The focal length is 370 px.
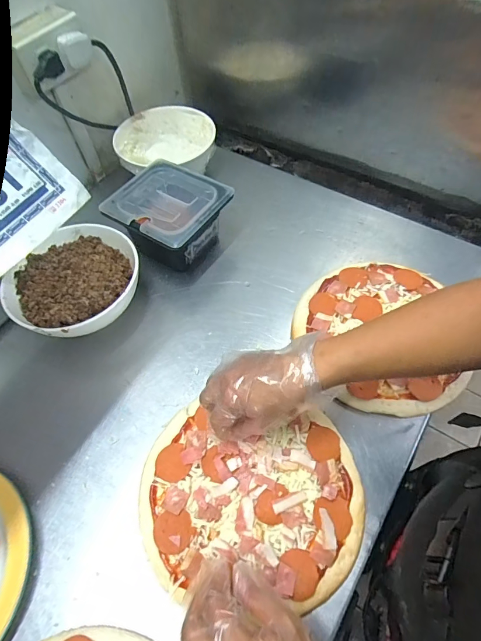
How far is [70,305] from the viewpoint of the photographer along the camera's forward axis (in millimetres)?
540

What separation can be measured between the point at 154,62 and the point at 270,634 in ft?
3.190

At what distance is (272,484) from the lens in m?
0.439

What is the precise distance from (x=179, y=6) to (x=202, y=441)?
835 mm

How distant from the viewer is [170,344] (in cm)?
57.9

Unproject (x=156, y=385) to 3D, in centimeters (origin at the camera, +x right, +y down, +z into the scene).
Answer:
(-12.5, 9.5, 54.8)

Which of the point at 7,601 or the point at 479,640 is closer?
the point at 479,640

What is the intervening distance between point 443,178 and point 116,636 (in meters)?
0.827

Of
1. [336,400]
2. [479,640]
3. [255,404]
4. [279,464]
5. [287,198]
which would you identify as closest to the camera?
[479,640]

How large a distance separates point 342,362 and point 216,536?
244mm

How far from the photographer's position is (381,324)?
15.04 inches

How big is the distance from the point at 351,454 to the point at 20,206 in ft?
1.480

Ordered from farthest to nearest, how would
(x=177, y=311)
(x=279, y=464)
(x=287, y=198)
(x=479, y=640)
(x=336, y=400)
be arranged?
1. (x=287, y=198)
2. (x=177, y=311)
3. (x=336, y=400)
4. (x=279, y=464)
5. (x=479, y=640)

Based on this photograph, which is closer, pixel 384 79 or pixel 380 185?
pixel 384 79

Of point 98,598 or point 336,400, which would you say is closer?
point 98,598

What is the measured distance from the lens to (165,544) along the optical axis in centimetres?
41.5

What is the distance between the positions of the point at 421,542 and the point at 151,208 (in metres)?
0.575

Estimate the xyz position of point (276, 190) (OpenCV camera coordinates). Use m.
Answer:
(0.075, -0.268, 0.760)

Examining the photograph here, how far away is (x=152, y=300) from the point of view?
0.622 metres

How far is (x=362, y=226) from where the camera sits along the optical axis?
0.698 metres

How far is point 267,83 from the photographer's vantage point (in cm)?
79.8

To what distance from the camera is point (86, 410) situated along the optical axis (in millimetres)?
528

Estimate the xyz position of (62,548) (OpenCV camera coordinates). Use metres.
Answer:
(-0.214, 0.274, 0.444)
